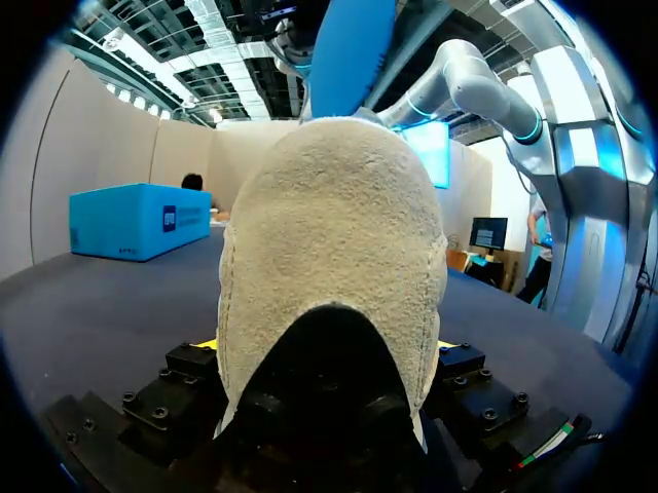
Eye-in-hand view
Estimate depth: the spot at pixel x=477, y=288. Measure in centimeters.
31 cm
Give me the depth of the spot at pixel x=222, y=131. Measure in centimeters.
216 cm
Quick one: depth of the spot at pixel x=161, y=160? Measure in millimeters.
1726 mm
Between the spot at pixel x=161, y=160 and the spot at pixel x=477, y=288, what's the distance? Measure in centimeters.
274 cm
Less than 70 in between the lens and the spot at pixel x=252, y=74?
no
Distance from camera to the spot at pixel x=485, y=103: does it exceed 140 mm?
yes
